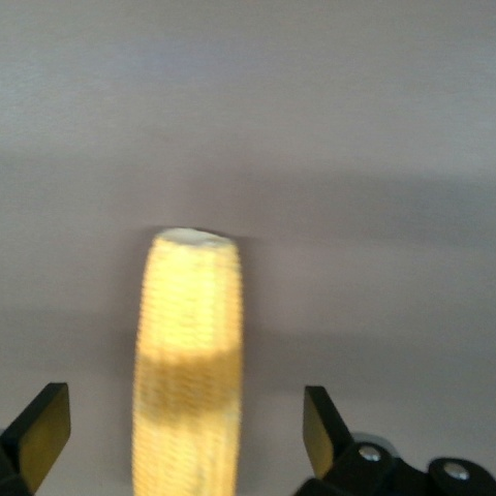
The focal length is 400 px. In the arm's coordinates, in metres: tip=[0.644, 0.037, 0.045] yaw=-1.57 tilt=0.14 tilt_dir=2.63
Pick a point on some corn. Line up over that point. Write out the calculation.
Corn: pixel (187, 381)
Spot straight below the gripper: (190, 395)
Gap right in the image ~ -0.001 m
Gap up in the image ~ 0.007 m
Image right, in the arm's axes = (cos(yaw), sin(yaw)) = (cos(-1.57), sin(-1.57)) = (0.001, -1.000)
Image up, in the arm's axes = (-sin(yaw), cos(yaw)) = (1.000, 0.001)
Move = gap right * image right + gap up * image up = -0.001 * (0.001, -1.000) + 0.007 * (1.000, 0.001) = (0.007, 0.001) m
New position = tip + move = (0.644, 0.037) + (0.007, 0.001) = (0.651, 0.038) m
Distance to move = sqrt(0.007**2 + 0.001**2) = 0.007 m
Lined up already (within 0.02 m)? 0.007 < 0.02, so yes
